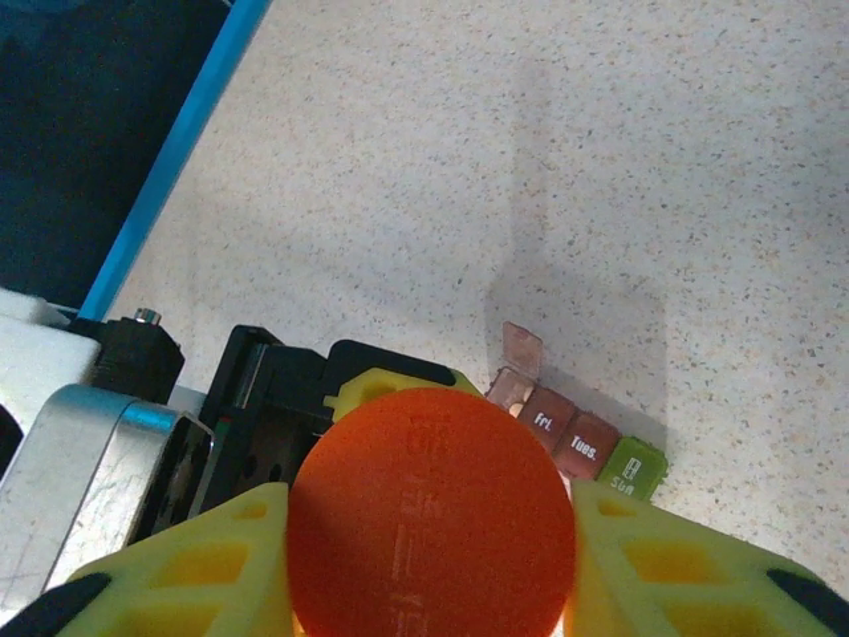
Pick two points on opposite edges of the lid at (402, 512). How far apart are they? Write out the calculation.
Actual span ≈ 4.4 cm
Endpoints: (289, 512), (571, 512)
Span in the image = 571 - 289 = 282 px
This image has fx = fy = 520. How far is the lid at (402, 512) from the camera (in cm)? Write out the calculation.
Depth = focal length · actual span / span in the image = 520 · 4.4 / 282 = 8.1 cm
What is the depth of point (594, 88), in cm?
38.0
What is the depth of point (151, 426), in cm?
9.4
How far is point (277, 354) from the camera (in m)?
0.164
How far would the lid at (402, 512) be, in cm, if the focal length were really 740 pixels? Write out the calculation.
Depth = focal length · actual span / span in the image = 740 · 4.4 / 282 = 11.5 cm
